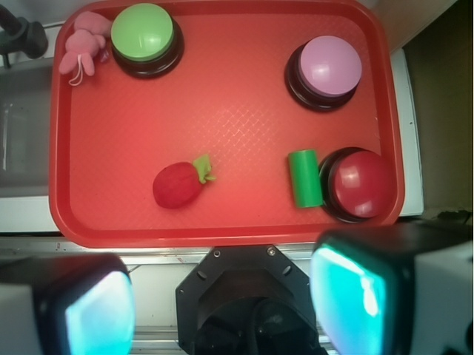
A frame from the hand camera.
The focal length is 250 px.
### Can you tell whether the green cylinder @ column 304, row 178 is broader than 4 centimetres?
no

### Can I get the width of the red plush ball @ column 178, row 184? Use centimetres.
I'd estimate 5.3 centimetres.

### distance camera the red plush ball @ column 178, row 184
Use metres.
Approximately 0.257 metres.

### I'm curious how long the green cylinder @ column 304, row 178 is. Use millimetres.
63 millimetres end to end.

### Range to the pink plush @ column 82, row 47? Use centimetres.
Its depth is about 26.3 centimetres.

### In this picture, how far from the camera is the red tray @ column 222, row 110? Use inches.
11.6 inches from the camera.

